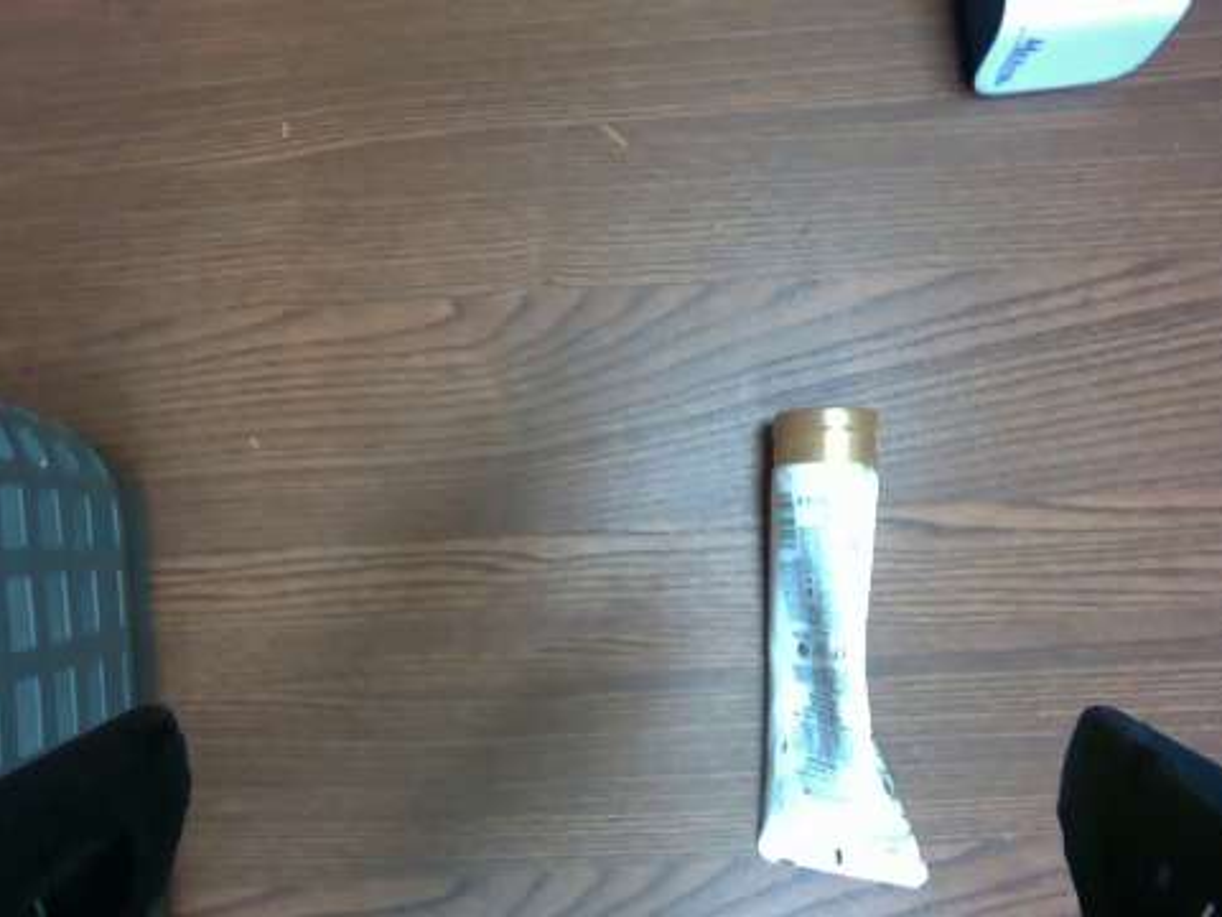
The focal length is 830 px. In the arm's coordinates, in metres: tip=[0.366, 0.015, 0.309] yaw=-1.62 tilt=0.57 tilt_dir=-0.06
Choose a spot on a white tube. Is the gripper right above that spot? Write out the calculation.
White tube: pixel (831, 811)
Spot straight below the gripper: (604, 601)
Gap right in the picture ~ 0.101 m
Gap up in the picture ~ -0.089 m
Picture right, in the arm's axes = (cos(yaw), sin(yaw)) = (cos(-1.62), sin(-1.62)) = (-0.049, -0.999)
Picture up, in the arm's axes = (-sin(yaw), cos(yaw)) = (0.999, -0.049)
Move = gap right * picture right + gap up * picture up = 0.101 * (-0.049, -0.999) + (-0.089) * (0.999, -0.049) = (-0.094, -0.097) m
New position = tip + move = (0.366, 0.015) + (-0.094, -0.097) = (0.272, -0.082) m
Length of the move = sqrt((-0.094)**2 + (-0.097)**2) = 0.135 m
Lined up (within 0.02 m)? 0.135 >= 0.02, so no
